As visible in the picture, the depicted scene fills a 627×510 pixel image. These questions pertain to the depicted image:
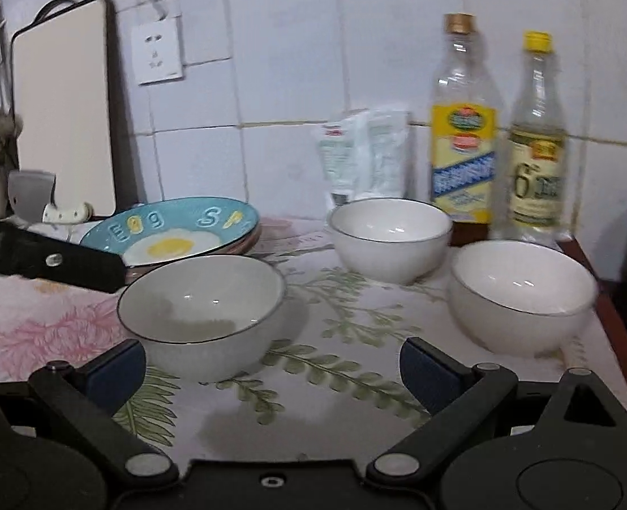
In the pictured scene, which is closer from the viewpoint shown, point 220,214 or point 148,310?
point 148,310

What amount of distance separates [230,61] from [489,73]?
32.8cm

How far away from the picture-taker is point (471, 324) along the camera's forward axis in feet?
0.94

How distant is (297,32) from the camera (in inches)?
18.65

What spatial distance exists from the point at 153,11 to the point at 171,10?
0.03 meters

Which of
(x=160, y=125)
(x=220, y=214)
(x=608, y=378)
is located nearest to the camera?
(x=608, y=378)

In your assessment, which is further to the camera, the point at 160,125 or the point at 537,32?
the point at 160,125

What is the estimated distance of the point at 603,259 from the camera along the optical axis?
473 mm

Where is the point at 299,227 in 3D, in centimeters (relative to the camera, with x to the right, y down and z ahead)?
(-1.8, -3.5, 54.5)

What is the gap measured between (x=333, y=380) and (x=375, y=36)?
388mm

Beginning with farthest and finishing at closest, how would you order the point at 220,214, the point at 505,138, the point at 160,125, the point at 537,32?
the point at 160,125
the point at 220,214
the point at 505,138
the point at 537,32

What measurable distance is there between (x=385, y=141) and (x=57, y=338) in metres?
0.41

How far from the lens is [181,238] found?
1.543 feet

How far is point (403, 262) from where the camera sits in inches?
14.12

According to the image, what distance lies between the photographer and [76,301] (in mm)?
389

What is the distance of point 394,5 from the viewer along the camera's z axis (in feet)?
1.40

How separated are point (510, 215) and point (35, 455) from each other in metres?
0.48

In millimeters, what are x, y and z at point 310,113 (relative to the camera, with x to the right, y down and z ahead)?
(-1, -180, 517)

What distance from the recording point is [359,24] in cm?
44.9

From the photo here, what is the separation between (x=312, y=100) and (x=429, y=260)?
0.27m

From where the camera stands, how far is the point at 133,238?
1.545ft

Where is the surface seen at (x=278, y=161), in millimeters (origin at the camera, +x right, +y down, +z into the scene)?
(-47, -126, 559)

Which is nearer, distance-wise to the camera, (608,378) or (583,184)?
(608,378)
